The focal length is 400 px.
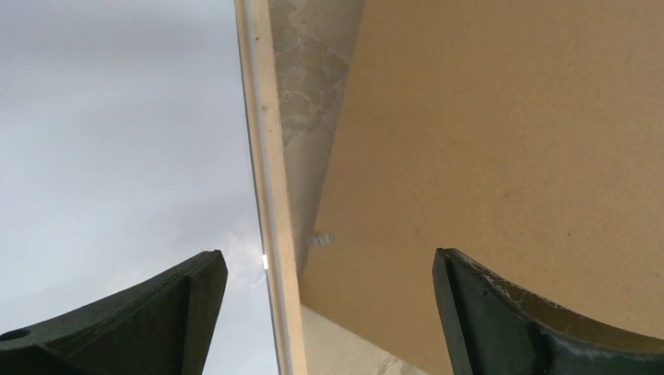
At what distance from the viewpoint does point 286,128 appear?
0.328 m

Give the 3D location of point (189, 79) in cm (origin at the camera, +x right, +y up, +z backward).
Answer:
(-9.7, 7.4, -27.6)

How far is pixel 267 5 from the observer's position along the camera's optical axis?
0.935 feet

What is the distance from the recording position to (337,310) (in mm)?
353

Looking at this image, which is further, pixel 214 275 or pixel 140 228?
pixel 140 228

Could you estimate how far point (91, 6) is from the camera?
0.778 ft

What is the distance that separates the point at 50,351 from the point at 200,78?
0.244 meters

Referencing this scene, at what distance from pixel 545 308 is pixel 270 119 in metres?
0.245

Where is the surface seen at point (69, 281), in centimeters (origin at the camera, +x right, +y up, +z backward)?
(-16.2, -5.8, -25.1)

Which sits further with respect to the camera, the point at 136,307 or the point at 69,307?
the point at 69,307

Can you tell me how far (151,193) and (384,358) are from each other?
317 millimetres

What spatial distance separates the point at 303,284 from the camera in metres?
0.378

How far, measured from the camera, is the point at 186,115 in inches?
10.96

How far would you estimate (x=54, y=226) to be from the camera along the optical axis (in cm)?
24.2

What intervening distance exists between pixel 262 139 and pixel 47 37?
0.139m

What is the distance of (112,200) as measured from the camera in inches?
10.18

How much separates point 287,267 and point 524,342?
26.8 centimetres

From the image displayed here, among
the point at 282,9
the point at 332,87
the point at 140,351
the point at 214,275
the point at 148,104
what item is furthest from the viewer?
the point at 332,87

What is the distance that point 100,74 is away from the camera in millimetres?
244

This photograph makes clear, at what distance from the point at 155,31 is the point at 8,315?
0.190 meters

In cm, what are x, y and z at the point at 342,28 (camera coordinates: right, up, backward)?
(1.0, 14.0, -34.8)

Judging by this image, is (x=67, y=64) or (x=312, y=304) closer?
(x=67, y=64)

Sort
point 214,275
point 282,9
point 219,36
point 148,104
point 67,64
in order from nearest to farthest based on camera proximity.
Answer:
point 214,275 → point 67,64 → point 148,104 → point 219,36 → point 282,9
